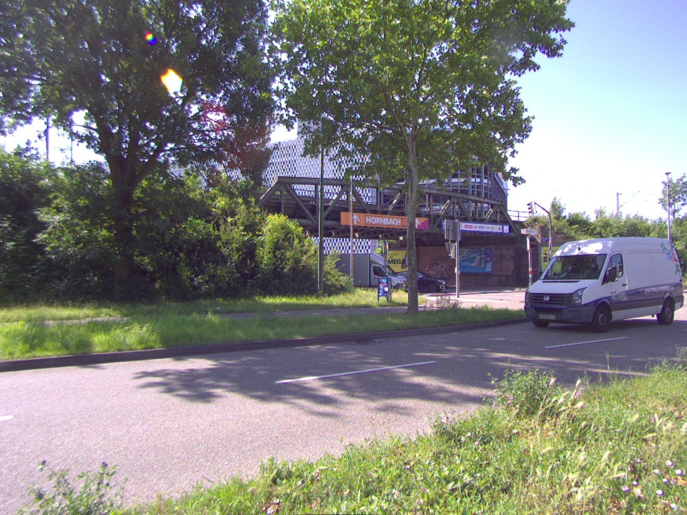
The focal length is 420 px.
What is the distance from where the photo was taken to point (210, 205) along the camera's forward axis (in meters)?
24.2

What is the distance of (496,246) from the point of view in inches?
1767

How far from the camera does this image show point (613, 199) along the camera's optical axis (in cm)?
7127

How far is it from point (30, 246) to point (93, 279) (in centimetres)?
379

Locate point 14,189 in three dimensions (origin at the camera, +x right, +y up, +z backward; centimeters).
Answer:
(-1587, 313, -2021)

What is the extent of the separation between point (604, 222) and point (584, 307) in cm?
3874

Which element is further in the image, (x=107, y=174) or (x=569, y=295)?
(x=107, y=174)

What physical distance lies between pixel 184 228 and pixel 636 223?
48970mm

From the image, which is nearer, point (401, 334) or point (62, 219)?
point (401, 334)

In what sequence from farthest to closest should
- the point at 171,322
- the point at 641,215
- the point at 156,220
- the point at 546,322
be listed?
the point at 641,215
the point at 156,220
the point at 546,322
the point at 171,322

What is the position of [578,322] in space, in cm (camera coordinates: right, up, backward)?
(701, -188, -1269)

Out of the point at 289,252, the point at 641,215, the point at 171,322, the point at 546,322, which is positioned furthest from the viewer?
the point at 641,215

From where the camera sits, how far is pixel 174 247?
70.9 feet

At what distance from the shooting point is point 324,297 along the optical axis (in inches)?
787

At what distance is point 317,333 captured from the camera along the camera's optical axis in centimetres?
986

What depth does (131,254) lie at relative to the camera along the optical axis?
63.4 ft

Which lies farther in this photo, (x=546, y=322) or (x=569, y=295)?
(x=546, y=322)

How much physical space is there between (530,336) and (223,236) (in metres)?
17.2

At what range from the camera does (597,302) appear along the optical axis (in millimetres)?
11529

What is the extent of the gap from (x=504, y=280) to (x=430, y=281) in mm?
14947

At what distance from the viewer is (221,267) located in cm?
2063

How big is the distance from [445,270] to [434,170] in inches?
1237

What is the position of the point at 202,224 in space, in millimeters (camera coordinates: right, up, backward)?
(-7136, 1617, -21241)
